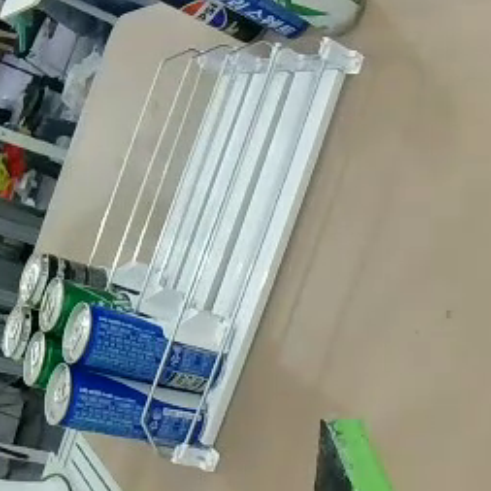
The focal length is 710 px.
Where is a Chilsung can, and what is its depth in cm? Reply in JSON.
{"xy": [41, 268], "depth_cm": 68.2}
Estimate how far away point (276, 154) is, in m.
0.626
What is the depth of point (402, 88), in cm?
50.9
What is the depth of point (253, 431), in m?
0.561
